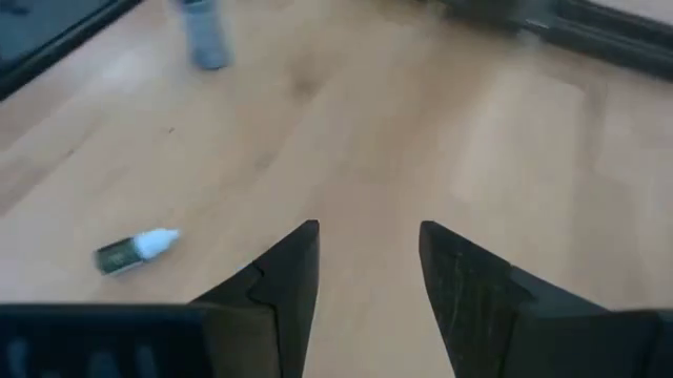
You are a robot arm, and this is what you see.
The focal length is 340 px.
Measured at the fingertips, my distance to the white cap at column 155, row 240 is 16.5 cm.
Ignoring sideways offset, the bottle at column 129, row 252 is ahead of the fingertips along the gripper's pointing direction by 8.7 cm.
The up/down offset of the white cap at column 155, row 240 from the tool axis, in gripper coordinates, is 5.1 cm down.
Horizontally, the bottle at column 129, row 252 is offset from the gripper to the left.
